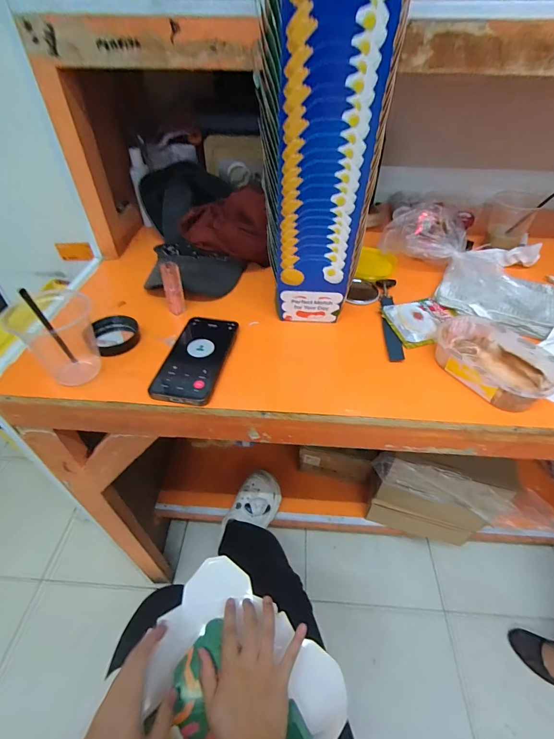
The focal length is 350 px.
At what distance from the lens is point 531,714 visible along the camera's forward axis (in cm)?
83.5

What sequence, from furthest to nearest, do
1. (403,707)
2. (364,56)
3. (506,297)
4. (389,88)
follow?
(403,707) → (506,297) → (389,88) → (364,56)

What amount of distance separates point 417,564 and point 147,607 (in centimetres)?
85.2

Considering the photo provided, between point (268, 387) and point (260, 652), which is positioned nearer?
point (260, 652)

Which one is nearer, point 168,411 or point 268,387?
point 168,411

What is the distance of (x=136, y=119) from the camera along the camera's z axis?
691mm

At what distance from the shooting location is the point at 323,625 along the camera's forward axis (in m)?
0.95

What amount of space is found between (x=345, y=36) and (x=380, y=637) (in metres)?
1.22

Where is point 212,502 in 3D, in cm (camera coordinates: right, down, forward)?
(-21.0, 43.4, 112.8)

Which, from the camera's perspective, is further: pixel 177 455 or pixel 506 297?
pixel 177 455

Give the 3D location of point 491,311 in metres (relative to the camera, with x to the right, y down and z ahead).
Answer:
(0.340, -0.092, 0.550)

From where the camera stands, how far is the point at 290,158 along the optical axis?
0.36 metres

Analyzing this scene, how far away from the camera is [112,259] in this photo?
656 millimetres

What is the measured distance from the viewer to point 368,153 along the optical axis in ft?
1.18

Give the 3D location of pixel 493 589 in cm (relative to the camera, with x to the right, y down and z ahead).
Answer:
(61.6, 62.7, 98.7)

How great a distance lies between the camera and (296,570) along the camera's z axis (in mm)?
1033

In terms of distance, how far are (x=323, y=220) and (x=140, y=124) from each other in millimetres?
534

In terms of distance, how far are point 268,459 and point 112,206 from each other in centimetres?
84.5

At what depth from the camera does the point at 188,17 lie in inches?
16.83

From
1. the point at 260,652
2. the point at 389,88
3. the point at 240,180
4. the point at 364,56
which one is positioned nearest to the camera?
the point at 364,56

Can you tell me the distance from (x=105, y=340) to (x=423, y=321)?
18.56 inches

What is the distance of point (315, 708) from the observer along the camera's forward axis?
0.41m

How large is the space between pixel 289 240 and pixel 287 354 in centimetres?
19.6
